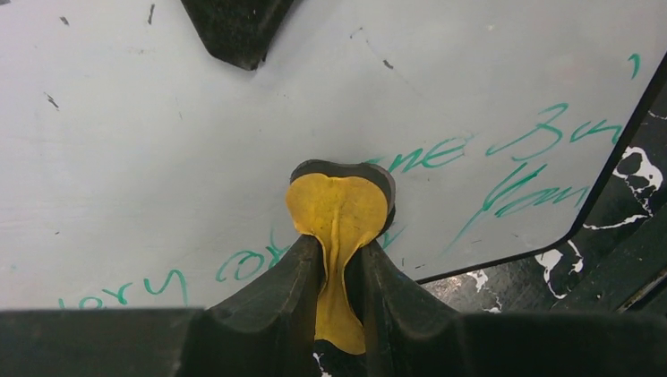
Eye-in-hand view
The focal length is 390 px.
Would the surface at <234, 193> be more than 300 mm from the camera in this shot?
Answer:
nope
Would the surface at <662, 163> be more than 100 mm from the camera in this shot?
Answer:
yep
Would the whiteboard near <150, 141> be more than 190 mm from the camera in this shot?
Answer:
nope
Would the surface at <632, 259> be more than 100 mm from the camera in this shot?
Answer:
yep
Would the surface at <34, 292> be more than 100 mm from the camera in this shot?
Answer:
yep
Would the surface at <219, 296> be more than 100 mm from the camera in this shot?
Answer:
yep
